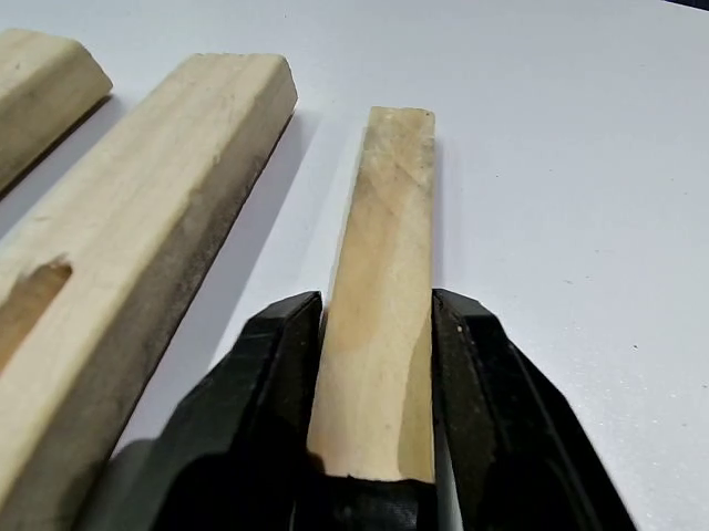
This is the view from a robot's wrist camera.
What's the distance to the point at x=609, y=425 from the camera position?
roughly 0.091 meters
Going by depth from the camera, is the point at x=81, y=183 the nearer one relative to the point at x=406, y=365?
no
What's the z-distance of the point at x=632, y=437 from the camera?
roughly 0.089 meters
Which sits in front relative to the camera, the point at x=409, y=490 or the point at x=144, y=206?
the point at x=409, y=490
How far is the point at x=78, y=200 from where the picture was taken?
roughly 0.102 meters
